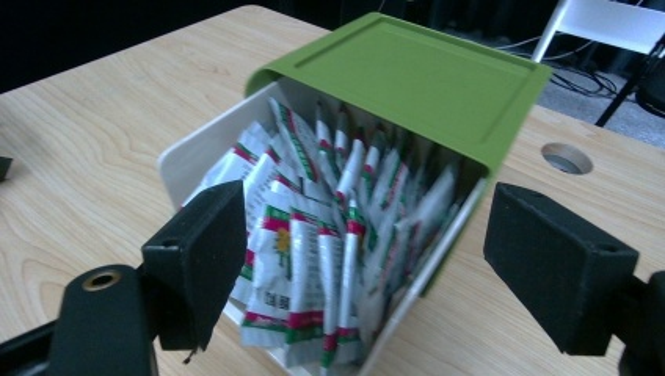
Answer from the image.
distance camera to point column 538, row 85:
0.21 metres.
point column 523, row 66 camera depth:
0.23 metres.
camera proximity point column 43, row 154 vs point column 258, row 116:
Point column 258, row 116.
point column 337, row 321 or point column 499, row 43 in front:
Point column 337, row 321.
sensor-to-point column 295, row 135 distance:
0.20 metres.
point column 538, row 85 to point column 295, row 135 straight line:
0.15 metres.
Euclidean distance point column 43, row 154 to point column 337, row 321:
0.35 metres.
